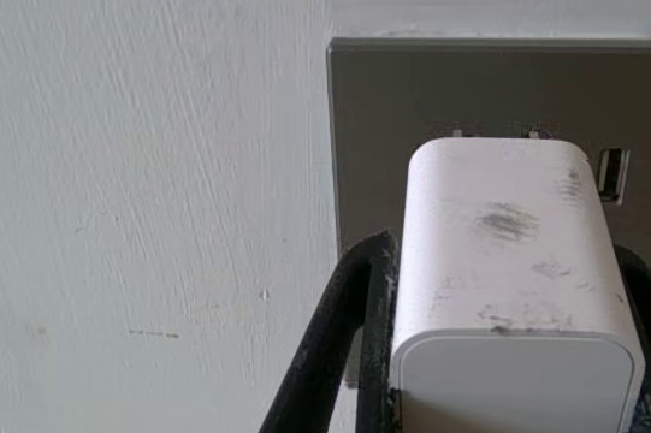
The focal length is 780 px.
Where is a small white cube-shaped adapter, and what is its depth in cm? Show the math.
Pixel: (518, 355)
Endpoints: (390, 367), (643, 372)
Span in the image = sqrt((643 - 390)^2 + (372 - 367)^2) = 253 px
True span: about 3.0 cm
Depth = focal length * true span / span in the image = 780 * 3.0 / 253 = 9.2 cm
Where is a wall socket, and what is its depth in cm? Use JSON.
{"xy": [641, 100], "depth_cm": 15.7}
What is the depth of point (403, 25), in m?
0.153
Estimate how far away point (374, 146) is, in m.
0.161
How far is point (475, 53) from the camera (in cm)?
15.1
